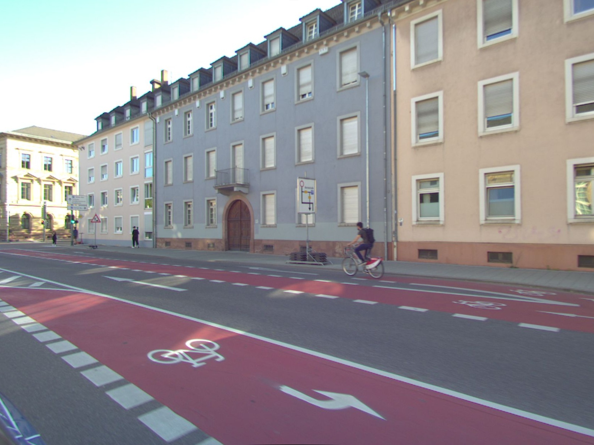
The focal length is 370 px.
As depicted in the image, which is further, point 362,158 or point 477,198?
point 362,158

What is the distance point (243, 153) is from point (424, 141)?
1192 cm

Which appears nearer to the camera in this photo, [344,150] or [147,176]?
[344,150]

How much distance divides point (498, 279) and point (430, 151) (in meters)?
6.76

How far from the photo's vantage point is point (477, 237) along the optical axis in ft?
48.0

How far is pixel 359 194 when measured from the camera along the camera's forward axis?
18.2 meters

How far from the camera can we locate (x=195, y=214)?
90.1 ft

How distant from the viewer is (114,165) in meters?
36.3

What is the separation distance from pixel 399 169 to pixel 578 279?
8182 millimetres

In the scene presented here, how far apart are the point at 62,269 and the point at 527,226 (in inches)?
696

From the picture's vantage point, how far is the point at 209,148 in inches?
1035

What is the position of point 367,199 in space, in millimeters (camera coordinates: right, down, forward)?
(3424, -1078, 17935)

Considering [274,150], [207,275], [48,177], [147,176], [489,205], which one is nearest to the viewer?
[207,275]

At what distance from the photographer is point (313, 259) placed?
61.9 feet

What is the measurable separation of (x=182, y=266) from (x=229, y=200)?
9.24 metres

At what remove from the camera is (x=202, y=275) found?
12143 mm

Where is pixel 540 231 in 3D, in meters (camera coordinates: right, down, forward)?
(8.70, 0.33, 13.27)

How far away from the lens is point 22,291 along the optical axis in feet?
28.9

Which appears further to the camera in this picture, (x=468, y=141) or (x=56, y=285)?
(x=468, y=141)

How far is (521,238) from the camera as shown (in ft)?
44.8

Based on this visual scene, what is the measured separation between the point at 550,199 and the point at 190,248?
2253 centimetres

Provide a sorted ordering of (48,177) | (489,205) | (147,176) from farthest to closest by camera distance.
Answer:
1. (48,177)
2. (147,176)
3. (489,205)

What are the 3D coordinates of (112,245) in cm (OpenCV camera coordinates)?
(-1819, 221, 3640)
